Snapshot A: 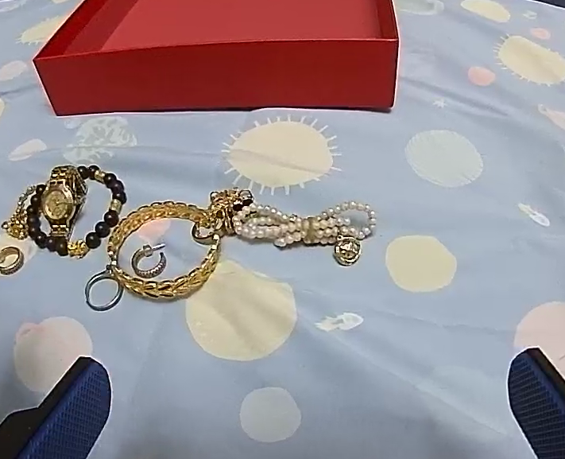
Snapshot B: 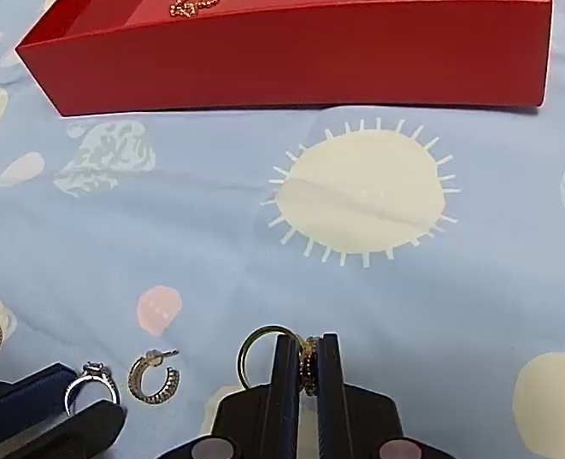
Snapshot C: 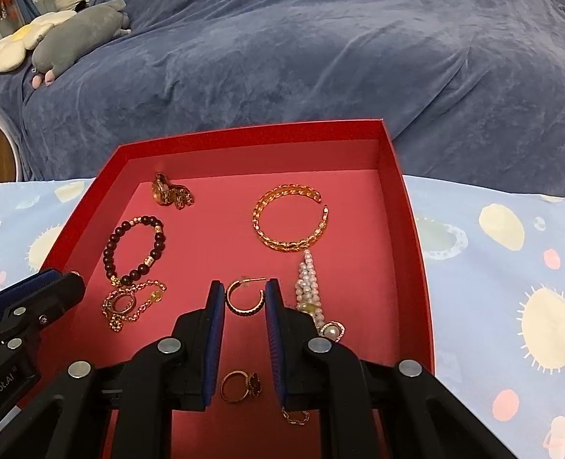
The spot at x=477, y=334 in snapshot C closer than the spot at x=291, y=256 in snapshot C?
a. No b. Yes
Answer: b.
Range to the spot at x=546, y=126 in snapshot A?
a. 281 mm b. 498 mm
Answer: a.
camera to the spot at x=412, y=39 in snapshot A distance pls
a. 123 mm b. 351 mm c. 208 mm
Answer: b.
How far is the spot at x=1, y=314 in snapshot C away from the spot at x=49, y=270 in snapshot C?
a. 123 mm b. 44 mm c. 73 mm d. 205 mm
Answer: b.
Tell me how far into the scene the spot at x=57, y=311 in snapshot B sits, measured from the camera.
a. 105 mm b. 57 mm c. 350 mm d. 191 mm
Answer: d.
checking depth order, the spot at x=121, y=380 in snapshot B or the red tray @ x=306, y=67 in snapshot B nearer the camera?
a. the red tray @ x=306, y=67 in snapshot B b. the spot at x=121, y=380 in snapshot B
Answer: b.
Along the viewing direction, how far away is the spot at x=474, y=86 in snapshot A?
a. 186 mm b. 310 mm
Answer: b.
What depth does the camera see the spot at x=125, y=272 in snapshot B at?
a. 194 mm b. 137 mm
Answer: a.
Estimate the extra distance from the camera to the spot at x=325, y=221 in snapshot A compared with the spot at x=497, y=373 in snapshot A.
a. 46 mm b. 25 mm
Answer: a.
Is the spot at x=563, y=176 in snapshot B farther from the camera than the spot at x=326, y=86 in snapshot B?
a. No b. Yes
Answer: a.
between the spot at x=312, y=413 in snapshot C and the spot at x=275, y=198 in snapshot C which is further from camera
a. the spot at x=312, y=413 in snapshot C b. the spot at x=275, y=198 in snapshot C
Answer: b.
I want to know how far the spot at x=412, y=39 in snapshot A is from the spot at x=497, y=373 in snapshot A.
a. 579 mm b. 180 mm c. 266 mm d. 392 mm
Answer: c.
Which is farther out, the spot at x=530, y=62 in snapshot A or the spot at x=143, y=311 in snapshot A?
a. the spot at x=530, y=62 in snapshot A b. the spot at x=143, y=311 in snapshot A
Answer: a.
